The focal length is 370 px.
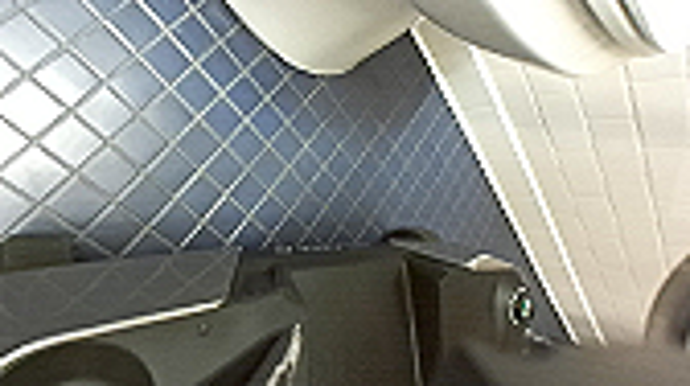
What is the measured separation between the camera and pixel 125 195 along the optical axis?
0.474 metres

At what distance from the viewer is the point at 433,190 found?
872 mm

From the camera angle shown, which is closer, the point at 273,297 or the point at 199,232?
the point at 273,297

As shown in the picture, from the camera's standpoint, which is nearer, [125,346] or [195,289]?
[125,346]

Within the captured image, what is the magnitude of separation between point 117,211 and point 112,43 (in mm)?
213

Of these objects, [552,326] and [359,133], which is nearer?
[359,133]

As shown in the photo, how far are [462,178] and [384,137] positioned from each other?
29.7cm

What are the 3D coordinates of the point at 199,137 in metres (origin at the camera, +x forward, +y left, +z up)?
(0.531, 0.203, 0.094)

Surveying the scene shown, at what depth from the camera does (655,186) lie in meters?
0.771

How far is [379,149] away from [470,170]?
0.339m

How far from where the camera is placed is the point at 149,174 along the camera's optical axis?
1.613 ft

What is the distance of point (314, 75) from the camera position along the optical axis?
2.128 ft

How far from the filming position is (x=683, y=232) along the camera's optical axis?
0.819m

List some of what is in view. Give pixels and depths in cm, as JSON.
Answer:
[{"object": "pale skirting strip", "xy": [494, 153], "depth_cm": 95.8}]

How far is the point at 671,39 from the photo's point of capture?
1.010 feet

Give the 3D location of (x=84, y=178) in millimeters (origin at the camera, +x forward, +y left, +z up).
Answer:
(447, 312, 30)

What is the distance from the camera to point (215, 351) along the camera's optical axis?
11.24 inches

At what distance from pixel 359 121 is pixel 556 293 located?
1.087m
